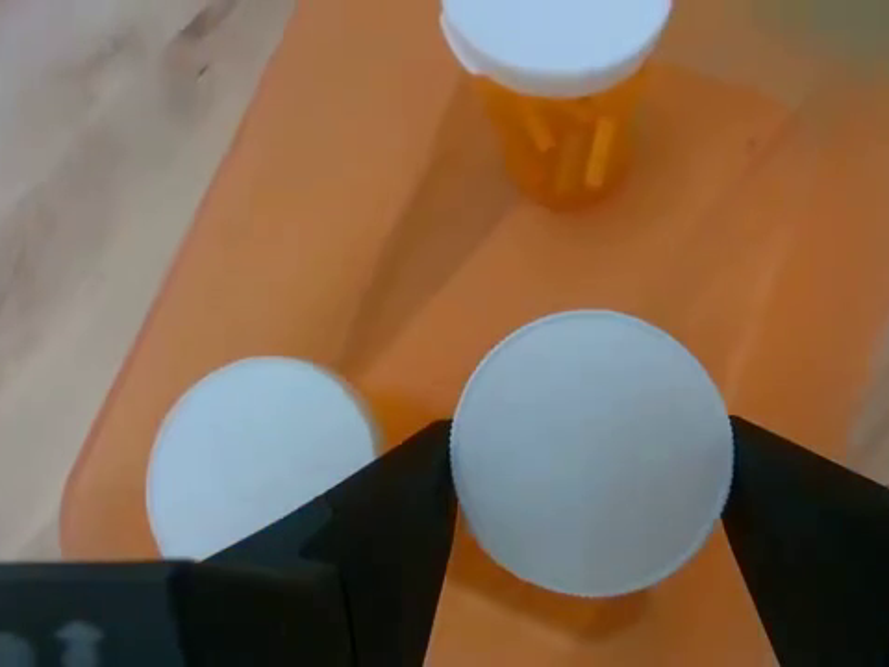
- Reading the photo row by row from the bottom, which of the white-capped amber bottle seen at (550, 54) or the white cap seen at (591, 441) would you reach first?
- the white cap
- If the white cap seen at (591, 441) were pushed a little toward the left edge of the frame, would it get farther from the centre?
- no
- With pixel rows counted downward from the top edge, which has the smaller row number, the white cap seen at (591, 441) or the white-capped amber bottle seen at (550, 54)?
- the white-capped amber bottle
